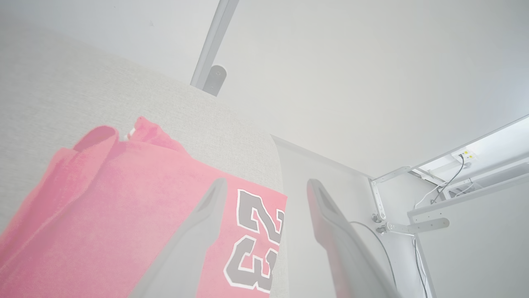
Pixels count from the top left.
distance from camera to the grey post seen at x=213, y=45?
Approx. 41.4 centimetres
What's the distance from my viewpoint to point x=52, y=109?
Approx. 18.3 centimetres
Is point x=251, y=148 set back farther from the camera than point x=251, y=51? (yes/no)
No
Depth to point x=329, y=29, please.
Approx. 41.3 centimetres
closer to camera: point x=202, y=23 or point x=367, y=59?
Point x=202, y=23
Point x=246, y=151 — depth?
Approx. 30.1 centimetres
